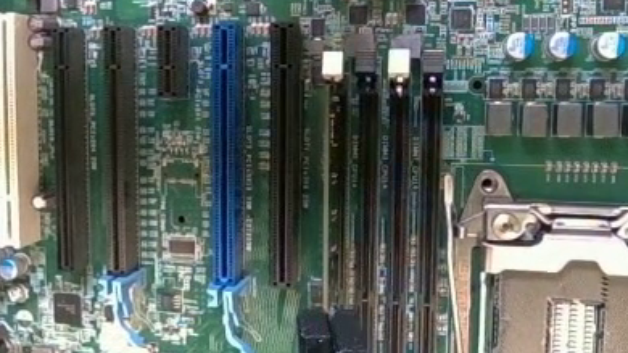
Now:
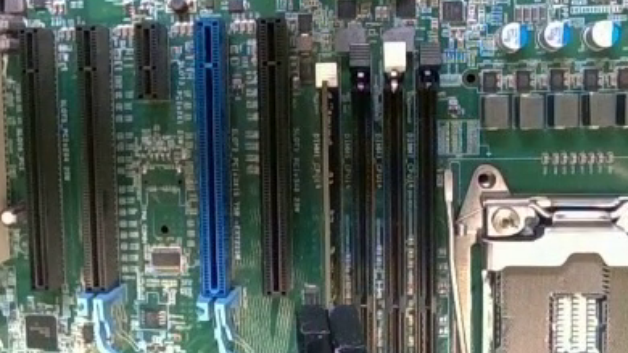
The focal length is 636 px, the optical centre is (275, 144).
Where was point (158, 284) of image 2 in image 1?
[174, 270]
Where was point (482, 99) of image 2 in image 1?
[487, 105]
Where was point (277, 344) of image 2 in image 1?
[283, 332]
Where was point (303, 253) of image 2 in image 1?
[310, 248]
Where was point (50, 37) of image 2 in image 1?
[81, 36]
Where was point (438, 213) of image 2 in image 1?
[440, 215]
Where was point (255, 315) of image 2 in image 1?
[263, 303]
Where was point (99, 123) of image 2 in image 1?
[122, 117]
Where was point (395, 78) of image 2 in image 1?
[400, 83]
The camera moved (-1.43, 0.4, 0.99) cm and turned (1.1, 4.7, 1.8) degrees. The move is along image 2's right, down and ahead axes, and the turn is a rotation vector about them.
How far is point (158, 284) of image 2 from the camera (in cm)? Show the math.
Same point in image 1: (174, 270)
Lens distortion: small
With the camera's turn undone = (174, 270) rotated by (-1.1, -4.7, -1.8) degrees = (123, 289)
Shift in x = 123 - 158 = -35 px
Pixels from centre = 123 - 275 = -152 px
Depth = (focal length * move right - pixels from centre * move ahead) / shift = (636 * (-1.43) - (-152) * 0.99) / (-35) = (-909.48 - (-150.48)) / (-35) = -759 / (-35) = 21.7 cm
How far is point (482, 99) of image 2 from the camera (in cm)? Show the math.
Same point in image 1: (487, 105)
Lens distortion: small
With the camera's turn undone = (487, 105) rotated by (-1.1, -4.7, -1.8) degrees = (429, 112)
Shift in x = 429 - 482 = -53 px
Pixels from centre = 429 - 275 = 154 px
Depth = (focal length * move right - pixels from centre * move ahead) / shift = (636 * (-1.43) - 154 * 0.99) / (-53) = (-909.48 - 152.46) / (-53) = -1061.94 / (-53) = 20.0 cm
